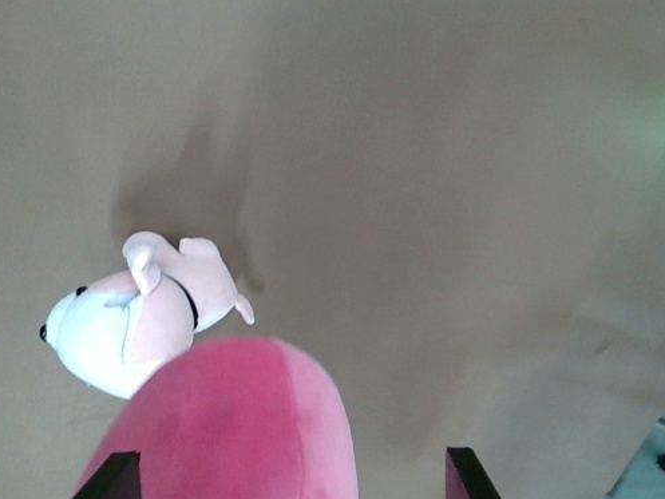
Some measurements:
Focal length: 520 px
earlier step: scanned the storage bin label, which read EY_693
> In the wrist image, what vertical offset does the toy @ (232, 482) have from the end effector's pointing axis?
Down 2.9 cm.
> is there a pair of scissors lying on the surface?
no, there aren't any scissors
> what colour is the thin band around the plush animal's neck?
it's black
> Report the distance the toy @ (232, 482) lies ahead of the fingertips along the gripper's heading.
3.7 cm.
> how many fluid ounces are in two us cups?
two us cups is 16 us fluid ounces.
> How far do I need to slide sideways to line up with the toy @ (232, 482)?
Left 2.6 cm.
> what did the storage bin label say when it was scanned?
the storage bin label read EY_693.
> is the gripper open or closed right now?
the gripper is open, with its two fingers spread apart.
